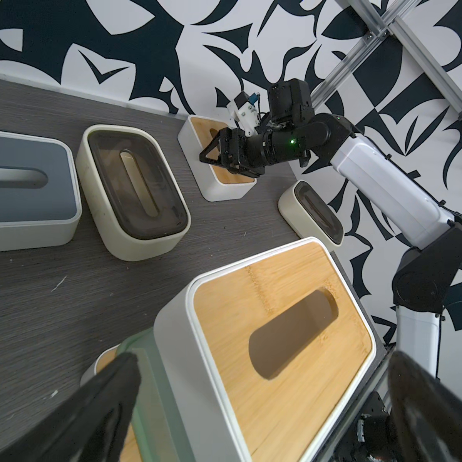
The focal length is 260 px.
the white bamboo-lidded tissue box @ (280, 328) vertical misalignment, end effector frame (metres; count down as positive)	0.066
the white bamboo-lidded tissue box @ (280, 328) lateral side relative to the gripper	right
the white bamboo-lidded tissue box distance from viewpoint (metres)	0.194
